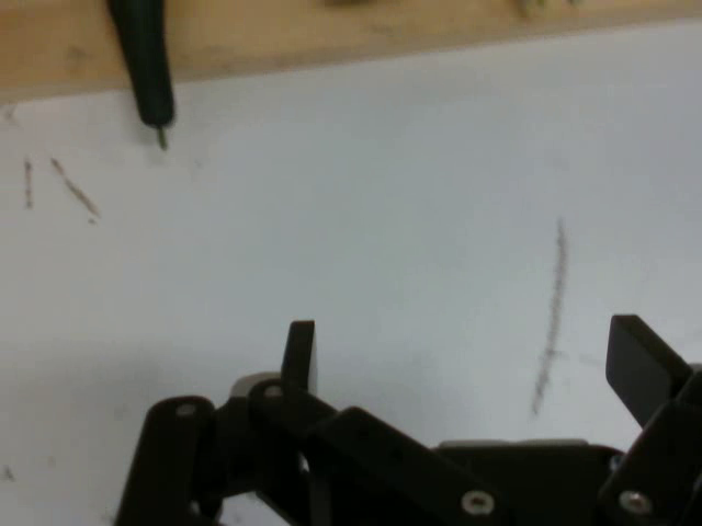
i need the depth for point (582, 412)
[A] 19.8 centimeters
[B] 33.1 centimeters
B

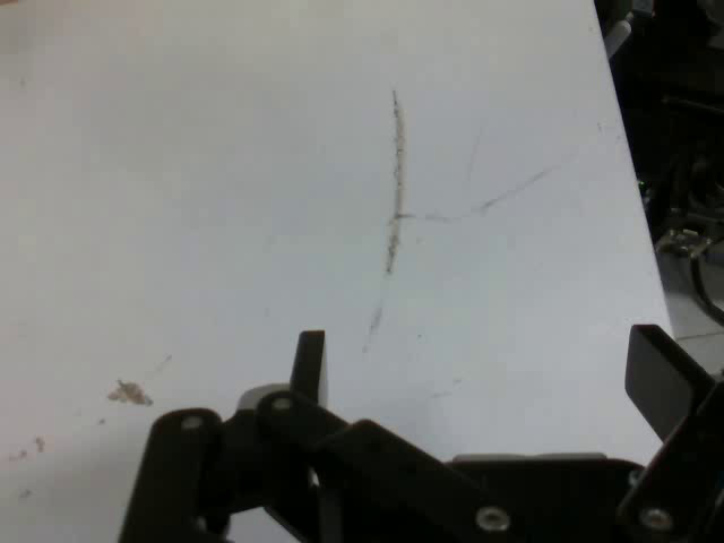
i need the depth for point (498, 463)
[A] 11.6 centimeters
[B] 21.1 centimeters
A

